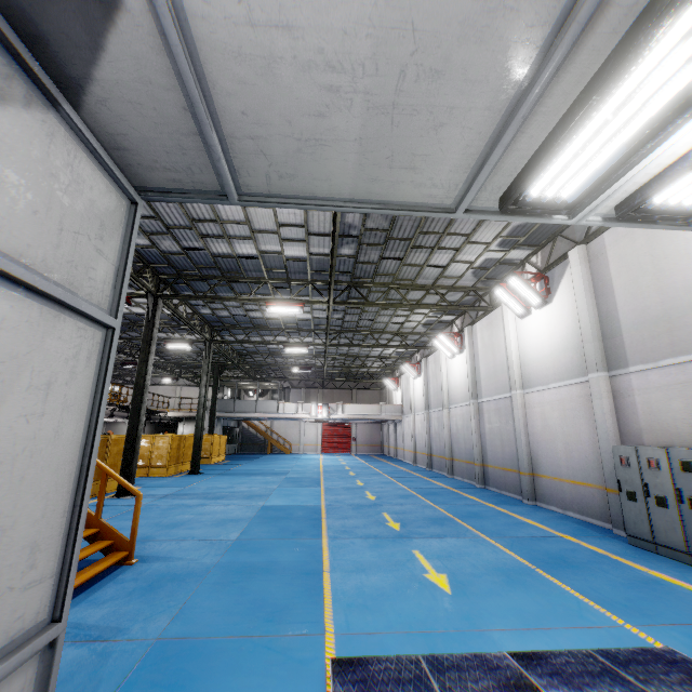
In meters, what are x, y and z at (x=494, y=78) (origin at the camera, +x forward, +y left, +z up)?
(1.87, -0.80, 1.44)

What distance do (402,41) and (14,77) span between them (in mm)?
1904

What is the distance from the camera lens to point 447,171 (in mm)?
2527

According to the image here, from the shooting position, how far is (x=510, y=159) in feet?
7.91

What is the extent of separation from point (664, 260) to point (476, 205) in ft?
26.7

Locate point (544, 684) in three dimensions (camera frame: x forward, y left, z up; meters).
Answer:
(3.33, -1.91, -3.26)

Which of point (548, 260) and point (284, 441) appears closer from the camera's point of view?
point (548, 260)

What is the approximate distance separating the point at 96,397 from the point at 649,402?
10786 millimetres

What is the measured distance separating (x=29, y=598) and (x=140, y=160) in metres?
2.76

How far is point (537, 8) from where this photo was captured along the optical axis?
156 cm

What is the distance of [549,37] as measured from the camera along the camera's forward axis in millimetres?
1672

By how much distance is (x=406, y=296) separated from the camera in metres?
17.4

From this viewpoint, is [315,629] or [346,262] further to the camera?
[346,262]

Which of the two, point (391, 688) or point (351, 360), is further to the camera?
point (351, 360)

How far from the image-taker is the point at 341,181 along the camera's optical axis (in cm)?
264

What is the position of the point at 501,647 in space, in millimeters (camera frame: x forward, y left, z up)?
(4043, -1813, -3519)

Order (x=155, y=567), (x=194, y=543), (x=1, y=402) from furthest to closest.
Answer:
1. (x=194, y=543)
2. (x=155, y=567)
3. (x=1, y=402)

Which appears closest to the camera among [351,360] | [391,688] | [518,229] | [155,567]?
[391,688]

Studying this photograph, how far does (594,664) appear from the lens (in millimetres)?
3689

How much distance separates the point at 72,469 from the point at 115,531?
5852 mm

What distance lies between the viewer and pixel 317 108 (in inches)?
80.8

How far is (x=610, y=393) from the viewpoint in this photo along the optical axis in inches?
368

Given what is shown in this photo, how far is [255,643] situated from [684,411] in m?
9.28
